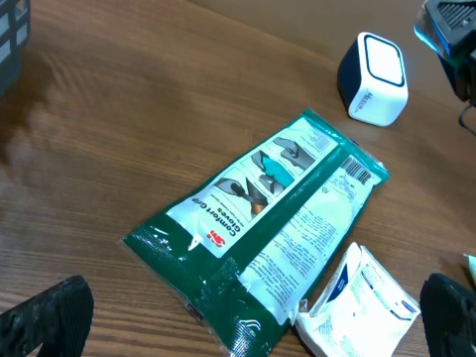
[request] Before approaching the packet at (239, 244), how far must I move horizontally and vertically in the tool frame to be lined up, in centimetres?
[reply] Aligning the claw with the packet at (239, 244) in gripper coordinates takes 1.5 cm to the left and 9.6 cm down.
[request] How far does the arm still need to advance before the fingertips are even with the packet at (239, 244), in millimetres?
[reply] The packet at (239, 244) lies ahead of the gripper tips, along the gripper axis, by 149 mm.
